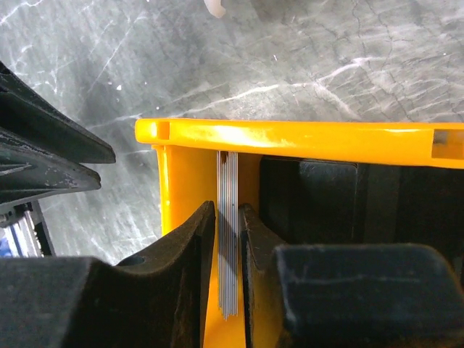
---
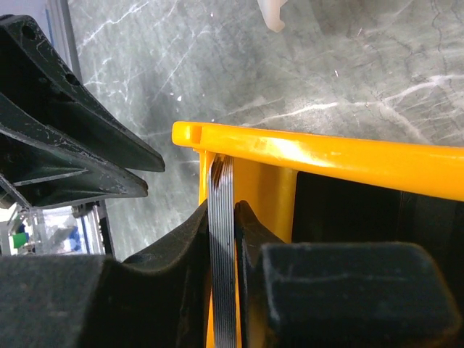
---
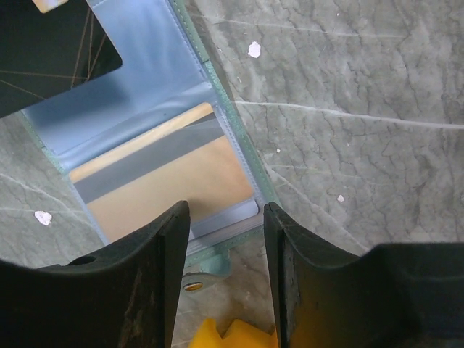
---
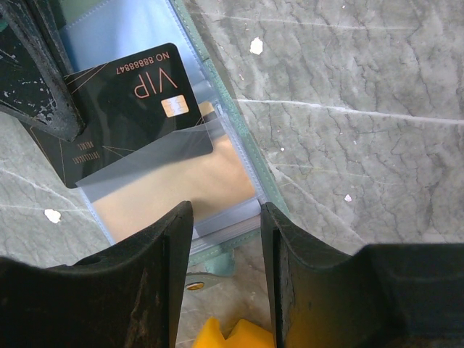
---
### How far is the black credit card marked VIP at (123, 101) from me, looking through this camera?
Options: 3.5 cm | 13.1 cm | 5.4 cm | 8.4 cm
13.1 cm

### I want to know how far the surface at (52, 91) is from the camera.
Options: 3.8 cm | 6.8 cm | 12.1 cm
12.1 cm

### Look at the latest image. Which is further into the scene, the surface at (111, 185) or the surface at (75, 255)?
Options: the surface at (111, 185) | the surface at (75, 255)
the surface at (75, 255)

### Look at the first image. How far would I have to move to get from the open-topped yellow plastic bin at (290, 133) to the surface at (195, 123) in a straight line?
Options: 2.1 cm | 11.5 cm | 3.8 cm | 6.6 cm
3.8 cm

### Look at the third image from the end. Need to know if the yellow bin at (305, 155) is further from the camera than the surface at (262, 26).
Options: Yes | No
No

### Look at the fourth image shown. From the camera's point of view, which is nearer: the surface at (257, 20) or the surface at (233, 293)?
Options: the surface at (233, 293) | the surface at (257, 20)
the surface at (257, 20)

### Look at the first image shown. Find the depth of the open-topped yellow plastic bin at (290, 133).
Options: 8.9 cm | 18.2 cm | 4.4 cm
8.9 cm

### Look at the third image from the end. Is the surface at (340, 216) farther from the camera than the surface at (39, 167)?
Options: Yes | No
No

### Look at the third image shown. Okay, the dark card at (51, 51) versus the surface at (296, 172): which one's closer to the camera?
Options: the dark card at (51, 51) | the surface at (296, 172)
the dark card at (51, 51)

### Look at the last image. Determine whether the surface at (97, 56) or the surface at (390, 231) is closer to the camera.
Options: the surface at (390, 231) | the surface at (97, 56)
the surface at (97, 56)

